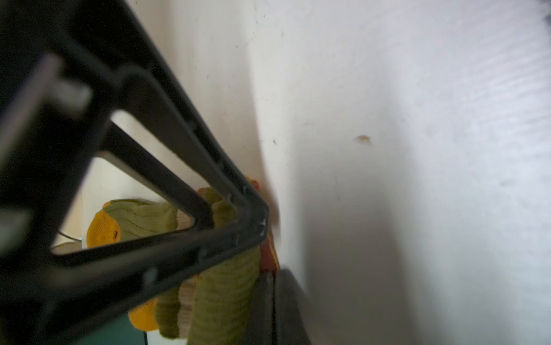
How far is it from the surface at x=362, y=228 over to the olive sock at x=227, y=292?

Roughly 5.9 centimetres.

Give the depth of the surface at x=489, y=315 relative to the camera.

Roughly 5.5 centimetres.

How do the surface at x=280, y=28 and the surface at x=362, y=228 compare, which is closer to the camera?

The surface at x=362, y=228.

